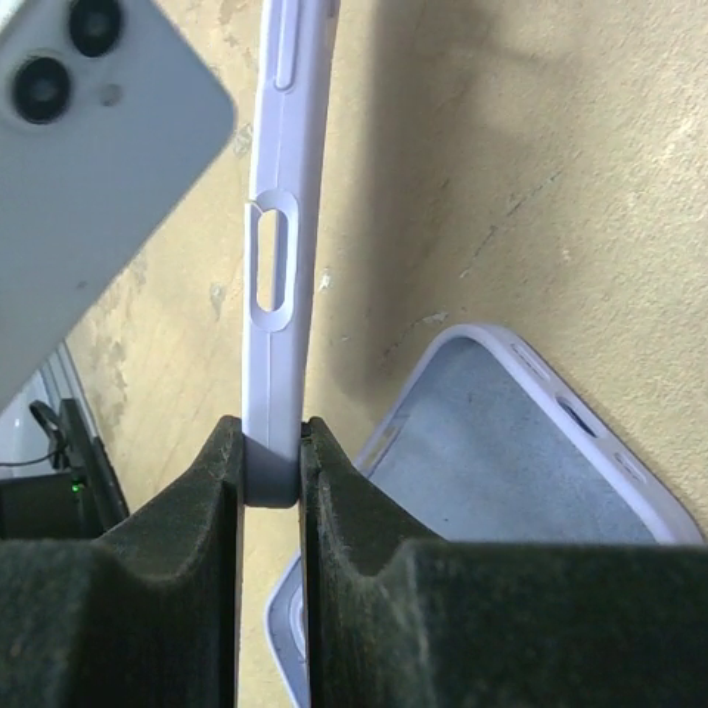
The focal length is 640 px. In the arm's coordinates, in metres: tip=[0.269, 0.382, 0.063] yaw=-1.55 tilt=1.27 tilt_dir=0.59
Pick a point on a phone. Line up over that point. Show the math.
Phone: pixel (44, 154)
Going straight down, the gripper lands at: (424, 423)
Gap right in the picture ≈ -0.021 m
Gap up in the picture ≈ 0.063 m
Picture right, in the arm's axes = (cos(yaw), sin(yaw)) = (cos(-1.55), sin(-1.55)) = (0.021, -1.000)
Picture up, in the arm's axes = (-sin(yaw), cos(yaw)) = (1.000, 0.021)
Move = gap right * picture right + gap up * picture up = -0.021 * (0.021, -1.000) + 0.063 * (1.000, 0.021) = (0.063, 0.022) m
Goal = tip + move = (0.269, 0.382) + (0.063, 0.022) = (0.332, 0.404) m
Distance to move = sqrt(0.063^2 + 0.022^2) = 0.067 m
Already lined up (within 0.02 m)? 0.067 >= 0.02, so no
